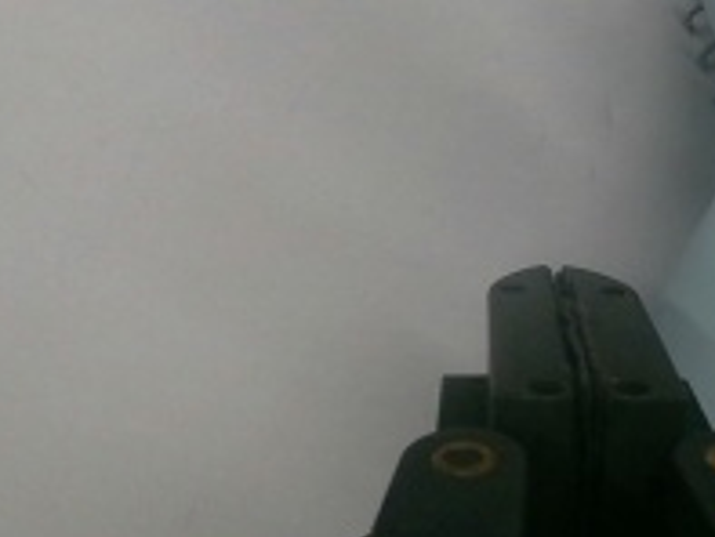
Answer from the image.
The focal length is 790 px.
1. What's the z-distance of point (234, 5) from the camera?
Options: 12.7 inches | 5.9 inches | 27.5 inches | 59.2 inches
5.9 inches
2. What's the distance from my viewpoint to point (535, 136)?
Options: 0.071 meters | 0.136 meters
0.136 meters
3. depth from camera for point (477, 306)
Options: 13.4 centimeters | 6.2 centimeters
13.4 centimeters
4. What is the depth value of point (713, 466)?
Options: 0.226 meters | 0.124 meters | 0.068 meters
0.068 meters
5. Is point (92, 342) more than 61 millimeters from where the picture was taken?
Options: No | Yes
Yes
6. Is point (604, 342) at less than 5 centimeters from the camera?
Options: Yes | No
No
